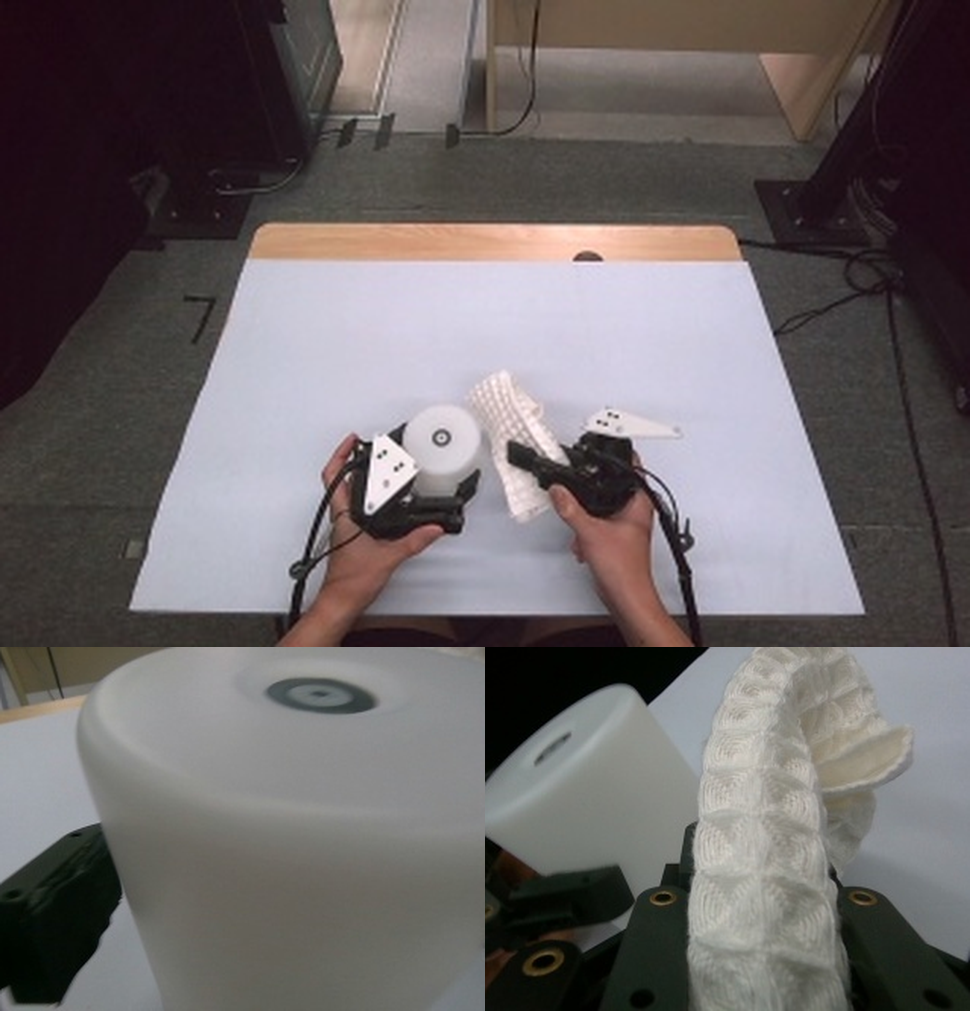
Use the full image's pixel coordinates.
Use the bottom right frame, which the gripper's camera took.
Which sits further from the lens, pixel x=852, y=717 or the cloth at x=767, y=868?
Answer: pixel x=852, y=717
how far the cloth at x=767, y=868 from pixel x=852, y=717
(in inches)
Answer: 2.7
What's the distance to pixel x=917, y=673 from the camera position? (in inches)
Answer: 9.7
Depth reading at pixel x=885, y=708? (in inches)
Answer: 9.4
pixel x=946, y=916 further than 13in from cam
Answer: no
